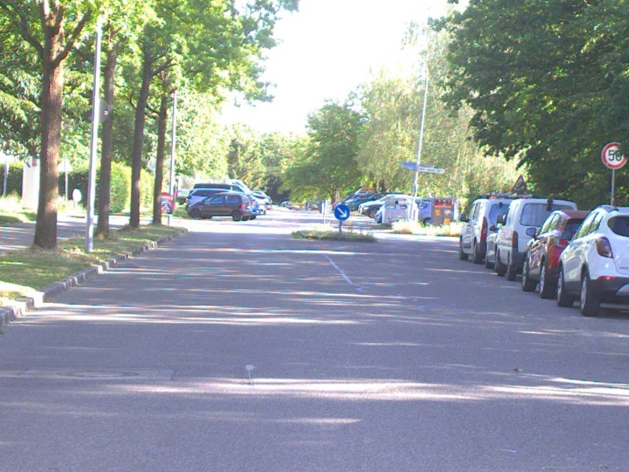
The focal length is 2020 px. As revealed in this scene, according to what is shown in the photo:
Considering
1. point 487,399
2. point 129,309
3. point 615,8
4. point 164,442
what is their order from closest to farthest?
point 164,442, point 487,399, point 129,309, point 615,8

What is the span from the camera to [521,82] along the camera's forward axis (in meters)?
51.7

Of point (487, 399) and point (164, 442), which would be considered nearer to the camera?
point (164, 442)

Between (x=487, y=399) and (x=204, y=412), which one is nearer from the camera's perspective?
(x=204, y=412)

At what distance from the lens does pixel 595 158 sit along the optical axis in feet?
164

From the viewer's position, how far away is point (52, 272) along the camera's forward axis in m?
32.3

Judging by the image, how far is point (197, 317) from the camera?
82.5 feet

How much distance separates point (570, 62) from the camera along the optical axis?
49125 mm

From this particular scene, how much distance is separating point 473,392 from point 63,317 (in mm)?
9605

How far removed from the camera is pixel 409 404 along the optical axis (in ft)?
49.8

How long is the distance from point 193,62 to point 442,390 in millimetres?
49928

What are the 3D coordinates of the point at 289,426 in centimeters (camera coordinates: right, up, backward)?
(-17, -127, -1353)

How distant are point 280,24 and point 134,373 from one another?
48.4 m

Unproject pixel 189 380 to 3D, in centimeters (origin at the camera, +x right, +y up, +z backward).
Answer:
(-103, -118, -1669)

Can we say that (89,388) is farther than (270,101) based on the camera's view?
No

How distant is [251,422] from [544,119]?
41656 mm

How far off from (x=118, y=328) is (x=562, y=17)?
28659 mm

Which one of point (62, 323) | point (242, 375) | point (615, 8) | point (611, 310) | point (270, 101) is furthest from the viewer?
point (270, 101)

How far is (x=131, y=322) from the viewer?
23.8 m

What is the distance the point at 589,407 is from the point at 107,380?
3.89m

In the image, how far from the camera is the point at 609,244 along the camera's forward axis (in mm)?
29658

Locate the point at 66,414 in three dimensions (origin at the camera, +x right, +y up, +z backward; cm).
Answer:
(-172, -123, -1406)

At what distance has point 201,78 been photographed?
74660mm
